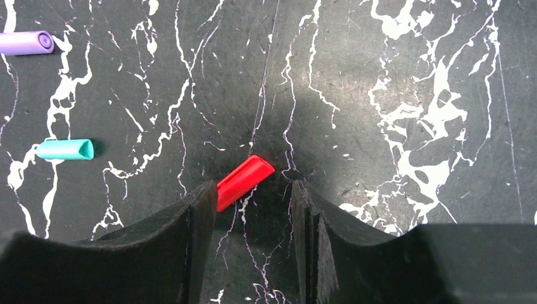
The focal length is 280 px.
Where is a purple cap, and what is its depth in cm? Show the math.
Pixel: (25, 42)
Opposite edges: (26, 31), (27, 54)
Apparent size = √((27 − 26)² + (54 − 31)²) = 23 px
Real size ≈ 1.3 cm
Distance = focal length × real size / apparent size = 280 × 1.3 / 23 = 15.8 cm
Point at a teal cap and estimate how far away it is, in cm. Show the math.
Pixel: (64, 150)
Opposite edges: (36, 149), (94, 149)
Apparent size = 94 − 36 = 58 px
Real size ≈ 3.4 cm
Distance = focal length × real size / apparent size = 280 × 3.4 / 58 = 16.4 cm
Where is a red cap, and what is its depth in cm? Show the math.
Pixel: (246, 179)
Opposite edges: (232, 171), (247, 192)
Apparent size = √((247 − 232)² + (192 − 171)²) = 26 px
Real size ≈ 1.5 cm
Distance = focal length × real size / apparent size = 280 × 1.5 / 26 = 16.2 cm
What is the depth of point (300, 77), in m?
0.150
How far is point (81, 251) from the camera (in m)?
0.043
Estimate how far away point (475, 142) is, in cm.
14.4
